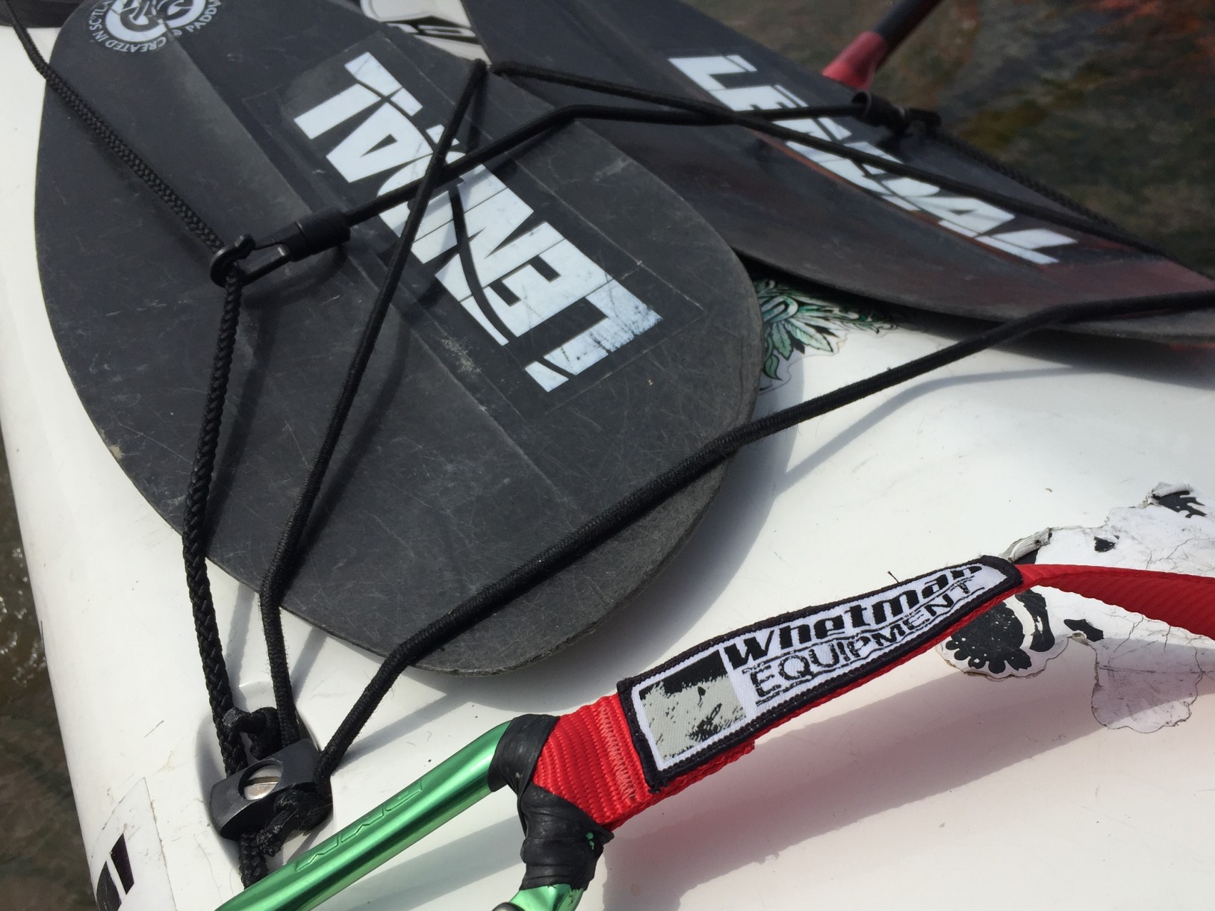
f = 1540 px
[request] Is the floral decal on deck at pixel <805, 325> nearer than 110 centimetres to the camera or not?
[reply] Yes.
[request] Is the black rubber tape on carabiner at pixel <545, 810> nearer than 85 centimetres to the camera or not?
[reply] Yes.
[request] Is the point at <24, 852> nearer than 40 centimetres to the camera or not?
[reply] No.
